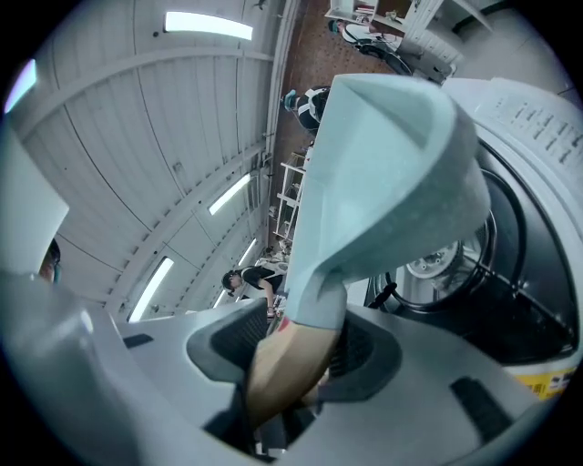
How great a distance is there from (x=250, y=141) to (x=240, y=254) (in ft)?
12.707

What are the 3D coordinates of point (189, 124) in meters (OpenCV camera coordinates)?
(-1.470, -1.534, 1.317)

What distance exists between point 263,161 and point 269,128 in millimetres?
882

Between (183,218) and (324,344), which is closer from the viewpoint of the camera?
(324,344)

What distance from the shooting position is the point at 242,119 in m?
2.229

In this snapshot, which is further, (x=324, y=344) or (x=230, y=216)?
(x=230, y=216)

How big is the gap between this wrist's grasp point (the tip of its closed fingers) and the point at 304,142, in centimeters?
364.1

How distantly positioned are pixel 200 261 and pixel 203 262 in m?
0.140

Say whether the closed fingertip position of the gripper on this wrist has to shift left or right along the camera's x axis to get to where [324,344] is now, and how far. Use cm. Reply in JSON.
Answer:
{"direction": "right", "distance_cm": 2.1}

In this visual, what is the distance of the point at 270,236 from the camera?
4983 mm

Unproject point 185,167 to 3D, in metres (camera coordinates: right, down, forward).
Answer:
(-1.685, -1.037, 1.664)

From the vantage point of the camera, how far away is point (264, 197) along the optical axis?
4.547 m

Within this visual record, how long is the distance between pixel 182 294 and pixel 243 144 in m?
3.880

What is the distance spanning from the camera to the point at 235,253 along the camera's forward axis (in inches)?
190.58

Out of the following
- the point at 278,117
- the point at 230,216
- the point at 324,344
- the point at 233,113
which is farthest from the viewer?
the point at 230,216

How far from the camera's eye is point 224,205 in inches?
124.47

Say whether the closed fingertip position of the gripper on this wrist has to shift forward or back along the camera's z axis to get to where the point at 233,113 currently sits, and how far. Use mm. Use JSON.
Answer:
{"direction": "forward", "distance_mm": 1815}

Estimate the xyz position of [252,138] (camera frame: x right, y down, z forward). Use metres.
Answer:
(-1.022, -2.335, 2.886)

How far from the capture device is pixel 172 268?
7.119ft

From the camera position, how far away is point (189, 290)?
9.539ft

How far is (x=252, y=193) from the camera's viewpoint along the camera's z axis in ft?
12.511

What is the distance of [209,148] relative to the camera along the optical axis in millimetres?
1930

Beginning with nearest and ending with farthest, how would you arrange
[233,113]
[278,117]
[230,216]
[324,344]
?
[324,344] < [233,113] < [278,117] < [230,216]

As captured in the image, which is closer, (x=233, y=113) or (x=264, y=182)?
(x=233, y=113)

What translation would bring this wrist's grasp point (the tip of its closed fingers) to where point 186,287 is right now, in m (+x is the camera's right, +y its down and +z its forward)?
(-2.704, 1.279, 2.681)

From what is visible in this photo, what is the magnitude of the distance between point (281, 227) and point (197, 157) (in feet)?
10.732

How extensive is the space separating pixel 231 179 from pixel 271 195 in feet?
5.908
